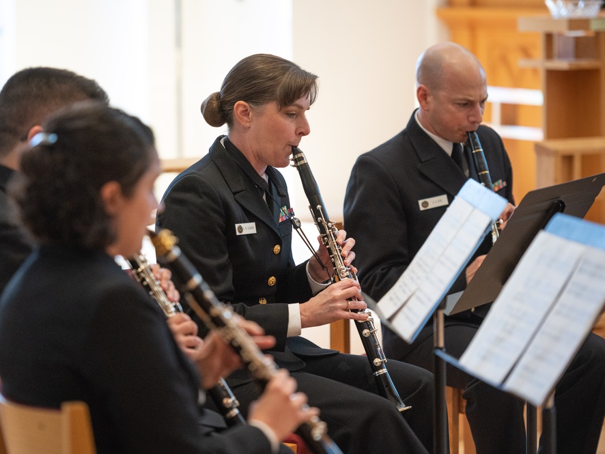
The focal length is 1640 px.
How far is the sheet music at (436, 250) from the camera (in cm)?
340.4
